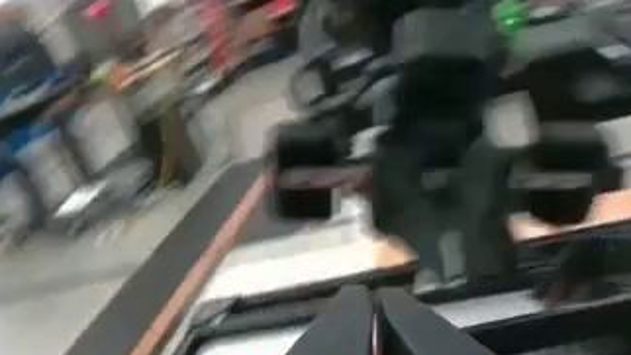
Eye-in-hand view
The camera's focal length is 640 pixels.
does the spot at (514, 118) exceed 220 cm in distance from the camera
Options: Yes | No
No
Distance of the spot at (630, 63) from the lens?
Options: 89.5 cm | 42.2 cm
89.5 cm
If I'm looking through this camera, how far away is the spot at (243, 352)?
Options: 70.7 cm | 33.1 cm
70.7 cm
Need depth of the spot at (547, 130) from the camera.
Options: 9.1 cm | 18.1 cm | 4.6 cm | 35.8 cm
35.8 cm
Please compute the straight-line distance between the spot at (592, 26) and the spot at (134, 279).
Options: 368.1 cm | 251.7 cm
251.7 cm
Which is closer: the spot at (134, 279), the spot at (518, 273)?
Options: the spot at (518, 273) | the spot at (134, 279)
the spot at (518, 273)
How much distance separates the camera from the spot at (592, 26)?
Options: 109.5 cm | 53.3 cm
109.5 cm
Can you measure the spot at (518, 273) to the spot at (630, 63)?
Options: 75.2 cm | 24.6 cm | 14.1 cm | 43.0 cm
43.0 cm
